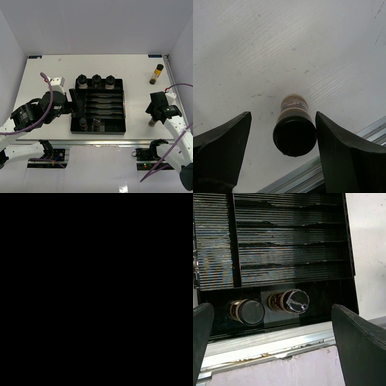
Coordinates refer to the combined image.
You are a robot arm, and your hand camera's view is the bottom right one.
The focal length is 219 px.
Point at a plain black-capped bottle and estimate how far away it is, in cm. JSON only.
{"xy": [246, 312], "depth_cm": 32.7}
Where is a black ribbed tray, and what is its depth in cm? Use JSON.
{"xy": [288, 238], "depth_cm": 47.4}
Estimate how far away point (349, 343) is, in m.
0.112
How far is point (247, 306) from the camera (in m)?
0.328
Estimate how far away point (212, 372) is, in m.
0.411
